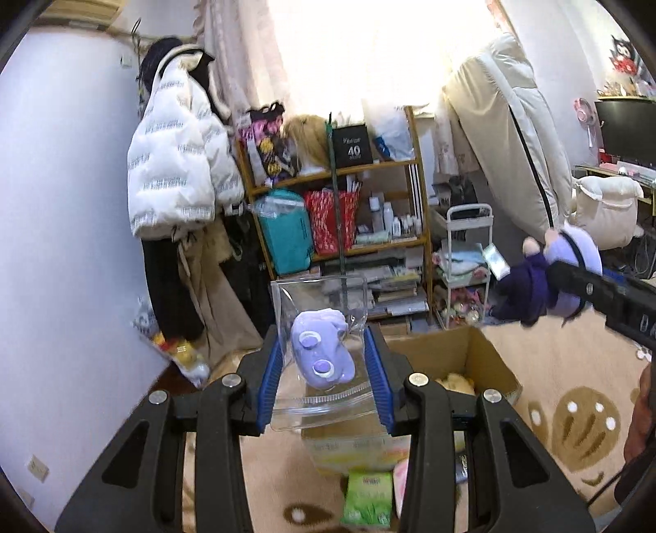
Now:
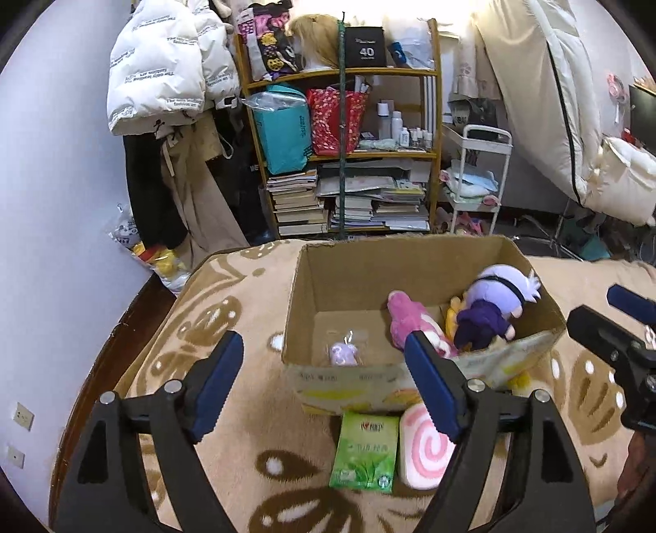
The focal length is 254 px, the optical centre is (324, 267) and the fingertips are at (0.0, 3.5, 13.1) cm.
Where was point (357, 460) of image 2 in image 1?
[361, 504]
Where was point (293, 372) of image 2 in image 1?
[309, 446]
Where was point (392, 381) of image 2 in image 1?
[382, 444]
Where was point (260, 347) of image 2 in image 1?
[283, 430]
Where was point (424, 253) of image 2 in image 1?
[406, 350]
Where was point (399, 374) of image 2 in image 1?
[387, 438]
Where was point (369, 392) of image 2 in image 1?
[367, 454]
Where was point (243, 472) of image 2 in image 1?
[272, 520]
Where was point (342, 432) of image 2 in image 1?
[349, 486]
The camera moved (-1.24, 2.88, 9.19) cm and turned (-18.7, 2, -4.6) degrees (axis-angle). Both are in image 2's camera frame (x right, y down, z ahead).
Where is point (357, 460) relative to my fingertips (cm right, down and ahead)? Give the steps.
Same point in image 1: (361, 504)
Lens distortion: too large to triangulate
Estimated depth ≈ 16.3 cm
Right of the camera ≈ 2.8 cm
Down from the camera ≈ 15.9 cm
From the fingertips = (right, down, depth) − fingertips = (2.8, 15.9, 16.3) − (0.0, 3.5, 13.1) = (2.8, 12.4, 3.2) cm
Between the fingers? no
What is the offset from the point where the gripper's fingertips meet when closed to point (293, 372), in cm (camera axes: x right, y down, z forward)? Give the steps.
Same point in image 1: (309, 446)
Lens distortion: too large to triangulate
Estimated depth ≈ 15.5 cm
Right of the camera ≈ -2.0 cm
Down from the camera ≈ 6.9 cm
From the fingertips = (right, down, depth) − fingertips = (-2.0, 6.9, 15.5) − (0.0, 3.5, 13.1) = (-2.0, 3.4, 2.4) cm
Between the fingers? no
